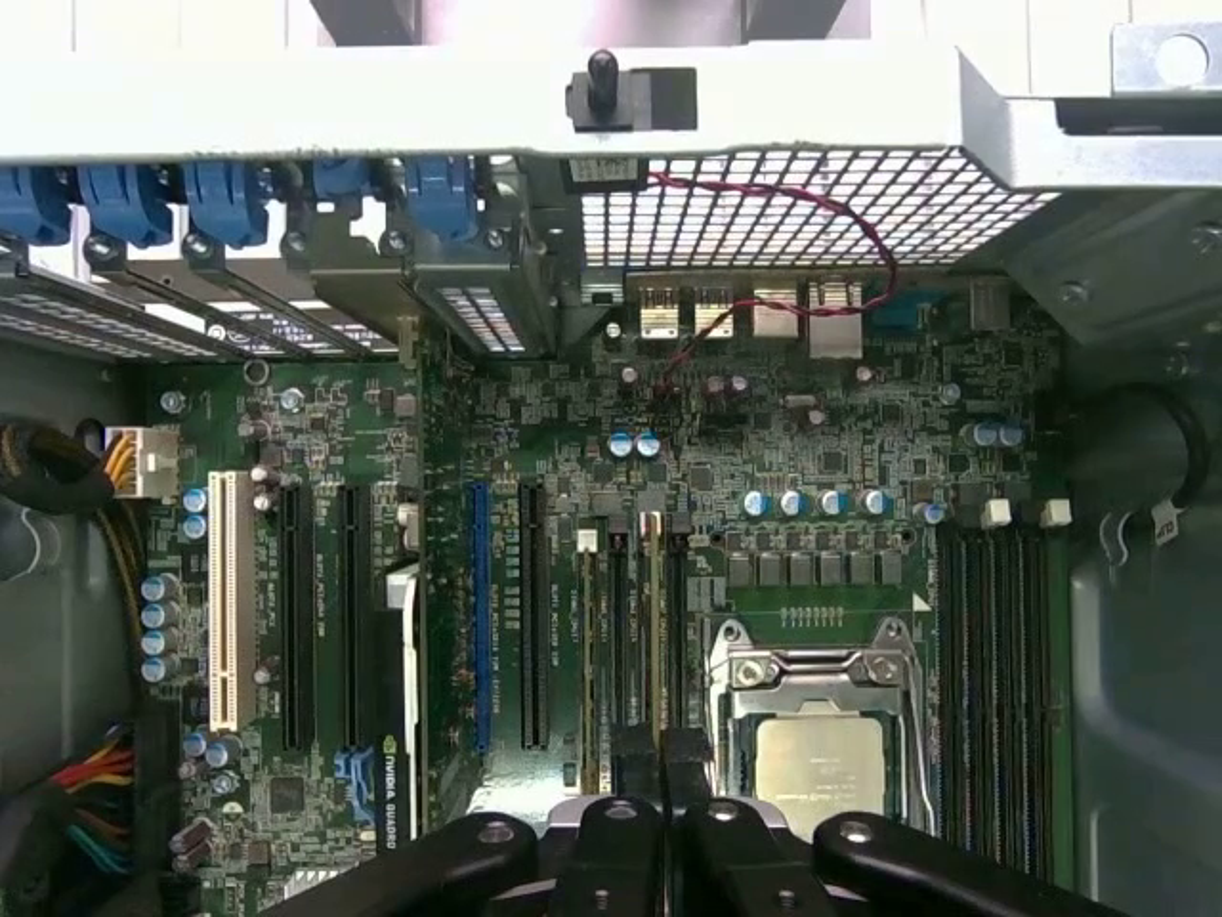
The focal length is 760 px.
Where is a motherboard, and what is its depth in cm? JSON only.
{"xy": [447, 577], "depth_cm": 21.0}
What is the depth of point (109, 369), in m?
0.251
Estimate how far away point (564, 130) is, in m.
0.113
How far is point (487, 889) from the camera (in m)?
0.092
